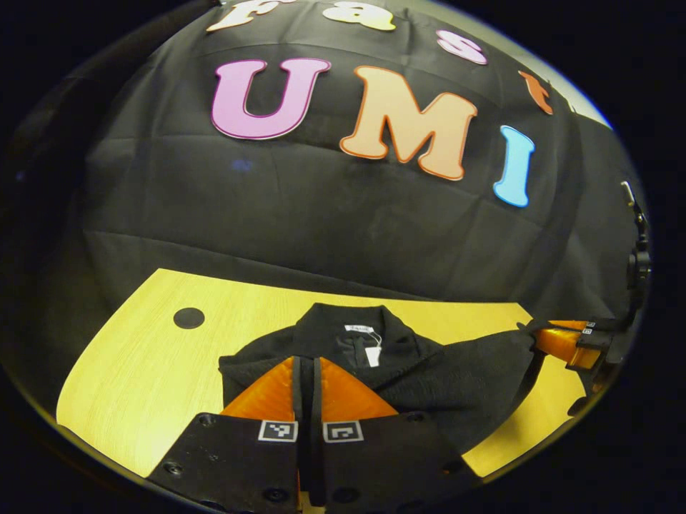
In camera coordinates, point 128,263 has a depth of 438mm.
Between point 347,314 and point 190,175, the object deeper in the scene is point 190,175.
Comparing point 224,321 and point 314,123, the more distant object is point 314,123.
